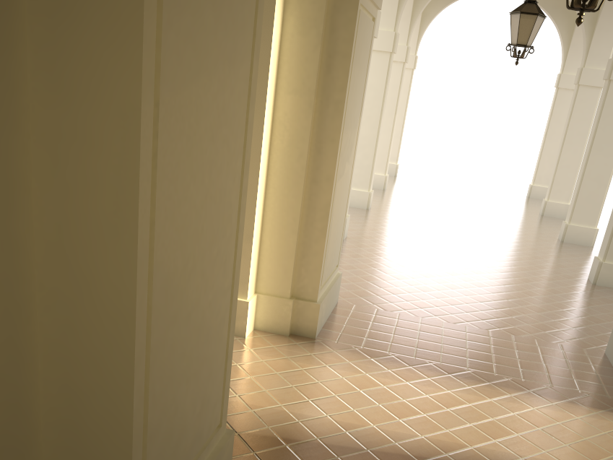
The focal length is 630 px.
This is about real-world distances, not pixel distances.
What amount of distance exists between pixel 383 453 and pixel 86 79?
3712 mm

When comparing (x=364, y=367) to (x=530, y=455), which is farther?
(x=364, y=367)

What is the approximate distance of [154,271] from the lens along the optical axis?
105 inches

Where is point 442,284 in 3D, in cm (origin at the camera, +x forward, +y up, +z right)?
(1016, -86, 219)

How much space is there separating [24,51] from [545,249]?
13157 mm

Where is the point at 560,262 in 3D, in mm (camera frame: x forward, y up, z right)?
(12873, -658, 5135)

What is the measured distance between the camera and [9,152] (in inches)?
94.3

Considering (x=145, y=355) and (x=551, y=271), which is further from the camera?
(x=551, y=271)

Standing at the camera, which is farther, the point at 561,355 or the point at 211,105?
the point at 561,355

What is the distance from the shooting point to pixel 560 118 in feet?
71.7

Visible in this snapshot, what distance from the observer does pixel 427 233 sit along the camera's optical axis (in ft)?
45.9

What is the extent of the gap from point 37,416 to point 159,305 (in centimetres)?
75

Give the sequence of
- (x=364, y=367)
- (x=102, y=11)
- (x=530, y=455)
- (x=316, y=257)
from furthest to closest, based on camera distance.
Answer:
(x=316, y=257) → (x=364, y=367) → (x=530, y=455) → (x=102, y=11)

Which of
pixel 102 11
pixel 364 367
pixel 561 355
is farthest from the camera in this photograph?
pixel 561 355

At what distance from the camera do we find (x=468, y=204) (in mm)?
18976

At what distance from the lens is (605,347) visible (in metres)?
8.15

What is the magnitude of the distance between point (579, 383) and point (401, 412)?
8.16ft

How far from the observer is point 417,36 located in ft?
73.4

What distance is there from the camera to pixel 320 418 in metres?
5.36

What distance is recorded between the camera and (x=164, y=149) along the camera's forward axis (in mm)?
2628

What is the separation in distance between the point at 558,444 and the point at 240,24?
4.42 m

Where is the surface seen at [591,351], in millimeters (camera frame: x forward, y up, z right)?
(7945, -1534, 3645)

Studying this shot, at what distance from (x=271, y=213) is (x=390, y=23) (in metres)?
9.54
